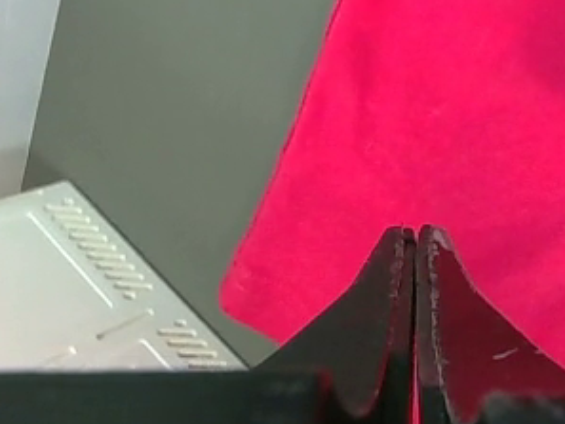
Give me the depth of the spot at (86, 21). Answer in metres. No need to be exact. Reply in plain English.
The range from the camera to the spot at (86, 21) is 0.32 metres.
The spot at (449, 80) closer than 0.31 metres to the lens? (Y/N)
Y.
